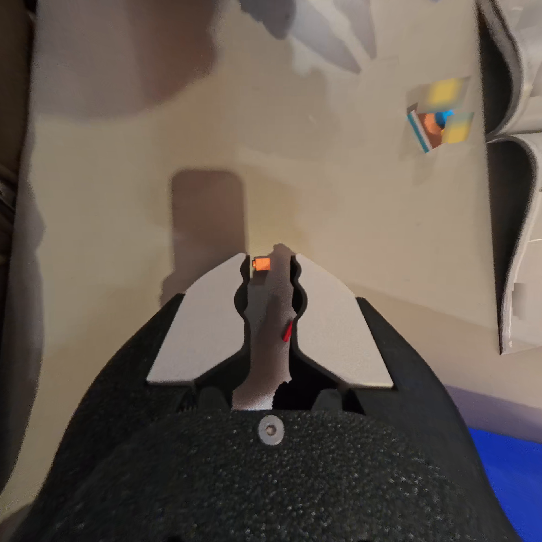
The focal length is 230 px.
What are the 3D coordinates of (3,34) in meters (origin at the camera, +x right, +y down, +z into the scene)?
(-0.144, -0.128, 0.123)

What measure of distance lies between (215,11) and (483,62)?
0.207 meters

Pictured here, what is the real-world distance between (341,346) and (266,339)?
0.098 meters

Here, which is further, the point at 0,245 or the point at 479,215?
the point at 479,215

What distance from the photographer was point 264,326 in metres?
0.165

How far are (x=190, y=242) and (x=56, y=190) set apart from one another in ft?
0.279

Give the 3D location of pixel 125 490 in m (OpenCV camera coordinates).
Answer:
(-0.026, 0.040, 0.041)

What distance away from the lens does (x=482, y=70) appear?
7.07 inches

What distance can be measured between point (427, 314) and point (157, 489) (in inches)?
8.06

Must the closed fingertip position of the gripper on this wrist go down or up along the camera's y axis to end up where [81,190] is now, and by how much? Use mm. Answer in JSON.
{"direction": "up", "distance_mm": 42}

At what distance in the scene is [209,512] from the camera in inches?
1.54

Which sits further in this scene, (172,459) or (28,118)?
(28,118)

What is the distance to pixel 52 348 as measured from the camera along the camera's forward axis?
0.145m

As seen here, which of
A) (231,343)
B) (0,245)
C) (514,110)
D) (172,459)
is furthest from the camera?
(514,110)

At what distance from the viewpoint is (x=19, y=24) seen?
129mm

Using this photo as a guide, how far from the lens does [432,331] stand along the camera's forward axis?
0.606 ft

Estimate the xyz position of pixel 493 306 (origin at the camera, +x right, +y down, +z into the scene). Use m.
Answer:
(0.188, 0.030, 0.192)

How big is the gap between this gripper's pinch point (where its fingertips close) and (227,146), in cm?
8.2

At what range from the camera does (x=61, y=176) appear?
0.141 m

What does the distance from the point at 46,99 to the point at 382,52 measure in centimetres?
22.7

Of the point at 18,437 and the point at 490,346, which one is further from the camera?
the point at 490,346

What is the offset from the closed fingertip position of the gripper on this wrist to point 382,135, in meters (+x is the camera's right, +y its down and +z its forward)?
(0.084, -0.094, 0.026)

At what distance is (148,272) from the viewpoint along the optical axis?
0.151 m

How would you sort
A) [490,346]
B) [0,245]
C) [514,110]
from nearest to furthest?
[0,245]
[514,110]
[490,346]

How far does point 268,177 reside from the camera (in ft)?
0.526

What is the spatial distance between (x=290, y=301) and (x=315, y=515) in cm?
12.9

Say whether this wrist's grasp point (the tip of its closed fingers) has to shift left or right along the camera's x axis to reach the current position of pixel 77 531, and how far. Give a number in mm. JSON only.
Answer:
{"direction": "left", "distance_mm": 31}
